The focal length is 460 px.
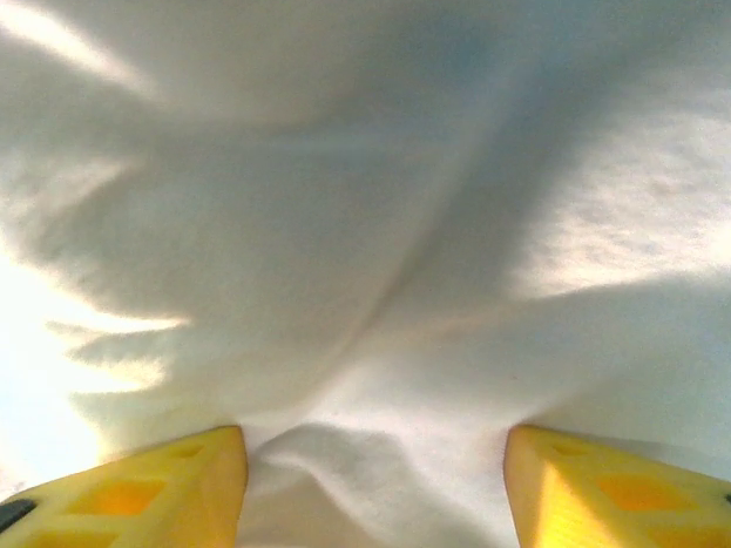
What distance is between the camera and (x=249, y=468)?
96 mm

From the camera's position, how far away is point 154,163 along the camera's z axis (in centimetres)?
8.1

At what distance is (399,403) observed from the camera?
95 millimetres

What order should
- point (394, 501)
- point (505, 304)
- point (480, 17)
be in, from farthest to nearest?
1. point (394, 501)
2. point (505, 304)
3. point (480, 17)

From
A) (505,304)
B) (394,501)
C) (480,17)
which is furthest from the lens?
(394,501)

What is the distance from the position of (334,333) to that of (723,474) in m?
0.077

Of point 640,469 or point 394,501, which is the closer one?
point 640,469

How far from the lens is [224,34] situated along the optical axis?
66mm

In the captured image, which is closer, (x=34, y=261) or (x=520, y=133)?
(x=520, y=133)

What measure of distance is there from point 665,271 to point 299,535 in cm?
9.0

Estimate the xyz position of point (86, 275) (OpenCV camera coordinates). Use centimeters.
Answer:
(-5.1, 0.0, 8.4)

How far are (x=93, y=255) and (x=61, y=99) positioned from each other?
27mm

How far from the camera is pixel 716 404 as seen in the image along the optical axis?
7.6 cm

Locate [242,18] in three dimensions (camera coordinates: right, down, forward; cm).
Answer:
(-1.7, -3.6, 6.4)

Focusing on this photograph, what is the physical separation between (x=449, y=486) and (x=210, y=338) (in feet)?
0.194

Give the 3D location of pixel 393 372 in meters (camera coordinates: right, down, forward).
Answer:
(0.006, 0.020, 0.092)

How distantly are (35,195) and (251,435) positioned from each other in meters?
0.058

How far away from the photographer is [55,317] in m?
0.088

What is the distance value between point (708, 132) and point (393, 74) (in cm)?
4.0

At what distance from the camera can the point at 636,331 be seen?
0.240ft

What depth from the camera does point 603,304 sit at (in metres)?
0.072

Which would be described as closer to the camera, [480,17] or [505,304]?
[480,17]

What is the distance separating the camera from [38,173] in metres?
0.078
